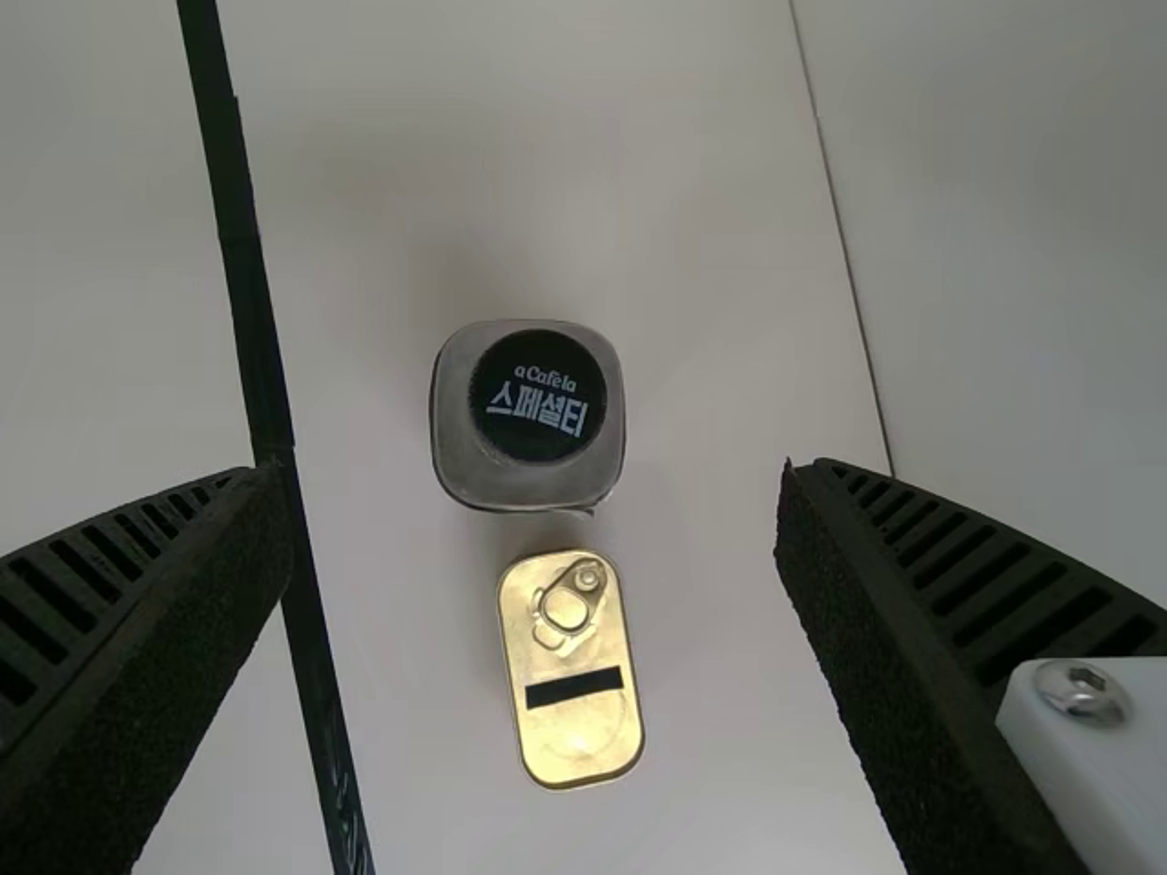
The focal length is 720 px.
[request] Suppose the arm on whichever side of the frame is closer handles the black strip @ (258, 341). Is that the right-side arm?
Options: yes | no
[reply] no
[request] If a robot cleared objects in order of distance from the camera, farthest first, would the black strip @ (258, 341) be cleared before the black cap @ (537, 383)?
Options: no | yes
[reply] yes
[request] With view-space z negative in front of the camera, would the black strip @ (258, 341) or the black cap @ (537, 383) have a z of greater magnitude? Answer the black cap @ (537, 383) or the black strip @ (258, 341).
Options: the black cap | the black strip
[reply] the black strip
[request] To correct an aim that landed on the black cap @ (537, 383) when the black strip @ (258, 341) was the target, which way in the image should it move, left or right?
Options: left | right
[reply] left
